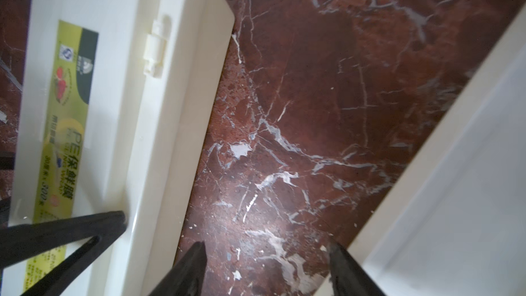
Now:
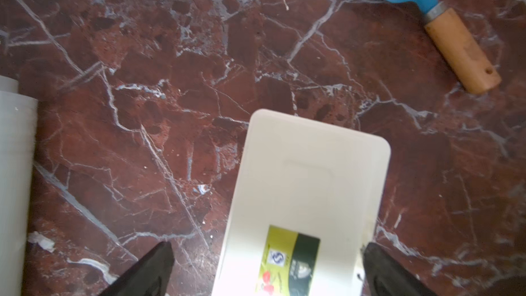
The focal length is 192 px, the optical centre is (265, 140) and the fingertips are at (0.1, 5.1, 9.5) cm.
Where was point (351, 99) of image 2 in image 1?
out of view
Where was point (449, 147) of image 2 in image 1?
[350, 29]
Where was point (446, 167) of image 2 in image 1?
[343, 55]
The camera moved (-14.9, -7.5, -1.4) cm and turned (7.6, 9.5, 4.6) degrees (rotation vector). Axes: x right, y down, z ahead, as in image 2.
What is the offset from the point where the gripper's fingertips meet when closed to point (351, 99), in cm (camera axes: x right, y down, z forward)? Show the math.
Same point in image 1: out of view, so can't triangulate
Estimated depth ~ 19.9 cm
Right of the camera ~ 8.9 cm
Down from the camera ~ -4.0 cm
From the fingertips = (right, down, depth) - fingertips = (8.9, -4.0, 19.9) - (0.1, 5.1, 9.5) = (8.8, -9.1, 10.4) cm
Between the fingers? no
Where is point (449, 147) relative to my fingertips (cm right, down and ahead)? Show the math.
Same point in image 1: (350, 29)
Lens distortion: small
Without the rotation = (350, 29) rotated by (-7.6, -9.5, -4.6) degrees = (303, 61)
Disparity in x = 303 - 449 = -146 px
Pixels from centre = 303 - 265 = 38 px
Depth = (focal length * move right - pixels from centre * move ahead) / disparity = (192 * (-14.9) - 38 * (-1.4)) / (-146) = (-2860.8 - (-53.2)) / (-146) = -2807.6 / (-146) = 19.2 cm
Right of the camera = (x - centre x) * depth / focal length = (449 - 265) * 19.2 / 192 = 18.4 cm
Down from the camera = (y - centre y) * depth / focal length = (147 - 140) * 19.2 / 192 = 0.7 cm
From the fingertips = (right, down, depth) - fingertips = (18.4, 0.7, 19.2) - (0.1, 5.1, 9.5) = (18.3, -4.4, 9.7) cm
Between the fingers? no
